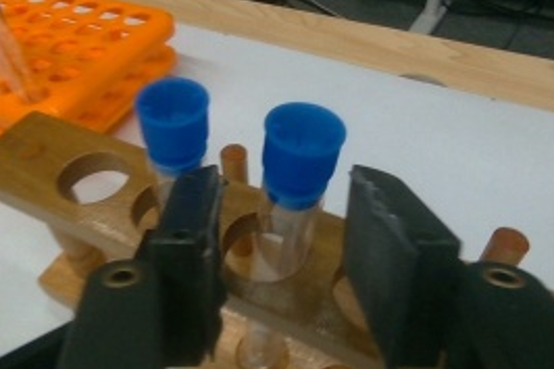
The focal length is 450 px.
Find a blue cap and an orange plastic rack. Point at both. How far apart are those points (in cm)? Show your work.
Blue cap: at (305, 130), depth ≈ 9.1 cm
Orange plastic rack: at (96, 51), depth ≈ 27.1 cm
Gap in the image plane ≈ 12.0 cm
Depth gap = 27.1 − 9.1 = 18.0 cm
Straight-line distance = √(gap in the image plane² + depth gap²) = √(12.0² + 18.0²) = 21.6 cm
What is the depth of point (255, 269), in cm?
11.3
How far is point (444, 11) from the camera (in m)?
1.574
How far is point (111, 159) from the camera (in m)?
0.149
